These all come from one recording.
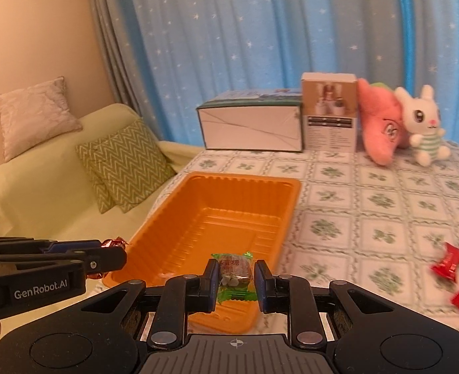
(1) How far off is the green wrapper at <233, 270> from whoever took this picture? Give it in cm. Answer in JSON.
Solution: {"result_cm": 13.2}
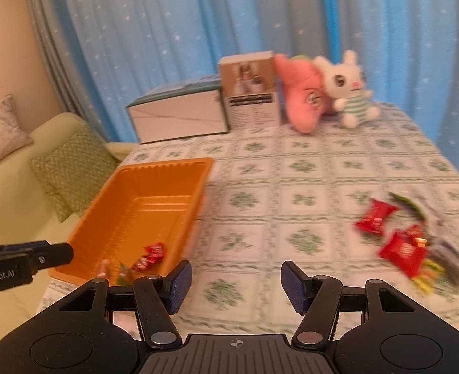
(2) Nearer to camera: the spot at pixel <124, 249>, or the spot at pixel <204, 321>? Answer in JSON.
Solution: {"result": "spot at pixel <204, 321>"}
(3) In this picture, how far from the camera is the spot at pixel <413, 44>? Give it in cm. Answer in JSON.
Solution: {"result_cm": 54.0}
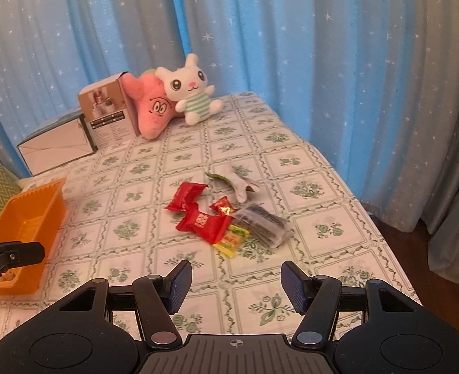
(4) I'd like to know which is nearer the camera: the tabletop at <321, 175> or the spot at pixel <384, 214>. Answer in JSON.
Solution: {"result": "tabletop at <321, 175>"}
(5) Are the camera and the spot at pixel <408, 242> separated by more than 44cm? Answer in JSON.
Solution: {"result": true}
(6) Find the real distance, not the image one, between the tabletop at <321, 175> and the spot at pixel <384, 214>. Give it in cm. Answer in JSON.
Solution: {"result_cm": 102.4}
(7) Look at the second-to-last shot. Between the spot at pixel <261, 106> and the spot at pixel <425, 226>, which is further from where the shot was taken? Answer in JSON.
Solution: {"result": "spot at pixel <261, 106>"}
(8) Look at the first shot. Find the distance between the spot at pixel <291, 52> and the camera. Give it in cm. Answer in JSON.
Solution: {"result_cm": 83.2}
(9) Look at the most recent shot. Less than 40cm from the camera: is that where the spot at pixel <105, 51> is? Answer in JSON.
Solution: {"result": false}
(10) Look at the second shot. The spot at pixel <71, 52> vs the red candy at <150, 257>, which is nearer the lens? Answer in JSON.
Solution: {"result": "red candy at <150, 257>"}
